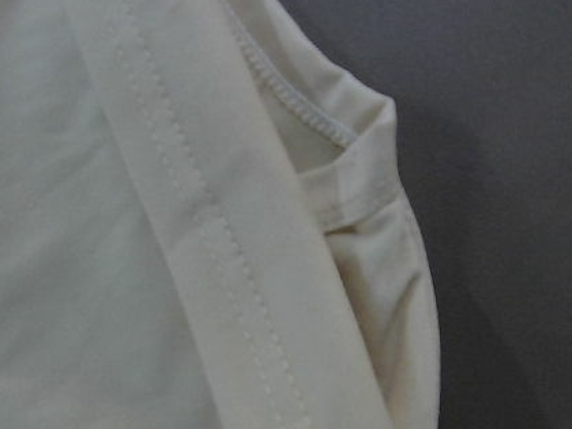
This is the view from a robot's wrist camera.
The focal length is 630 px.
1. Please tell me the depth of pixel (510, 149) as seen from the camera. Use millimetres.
About 159 mm
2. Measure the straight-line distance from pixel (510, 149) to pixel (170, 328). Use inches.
About 3.9 in
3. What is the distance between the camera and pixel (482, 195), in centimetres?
About 16.0 cm
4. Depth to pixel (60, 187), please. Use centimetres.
About 17.5 cm
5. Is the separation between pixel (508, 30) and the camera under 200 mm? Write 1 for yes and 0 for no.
1
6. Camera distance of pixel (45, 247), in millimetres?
About 175 mm
